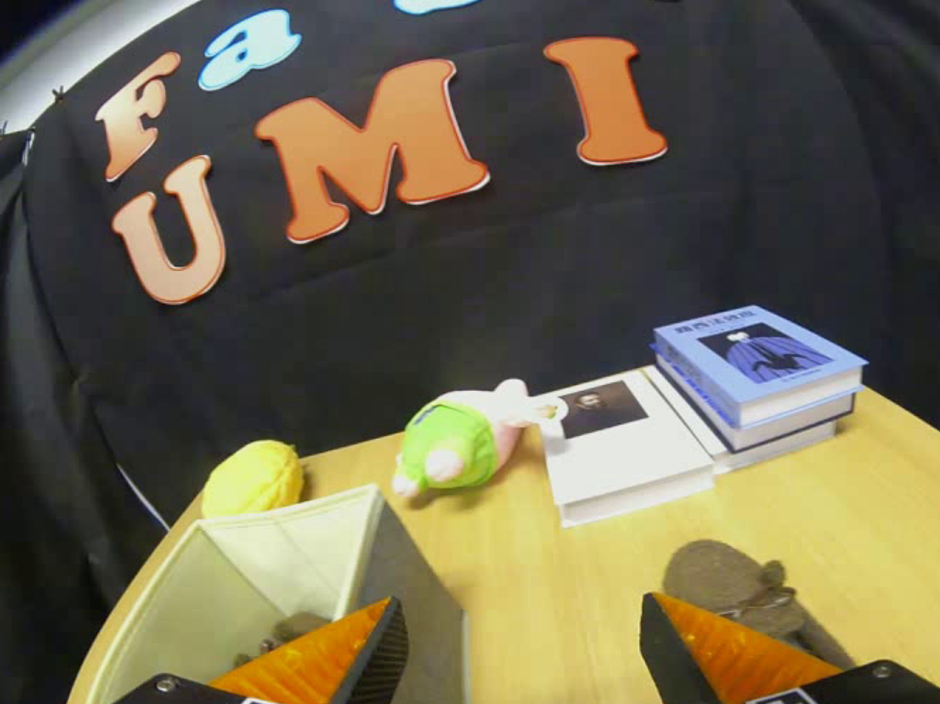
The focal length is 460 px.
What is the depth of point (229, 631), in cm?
30.2
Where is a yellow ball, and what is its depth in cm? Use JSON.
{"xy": [254, 484], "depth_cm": 56.1}
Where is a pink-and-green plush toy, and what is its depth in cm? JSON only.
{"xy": [460, 435], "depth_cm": 49.4}
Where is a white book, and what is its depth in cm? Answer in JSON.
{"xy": [630, 463], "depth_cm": 46.3}
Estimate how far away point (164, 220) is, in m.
0.623
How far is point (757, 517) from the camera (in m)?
0.382
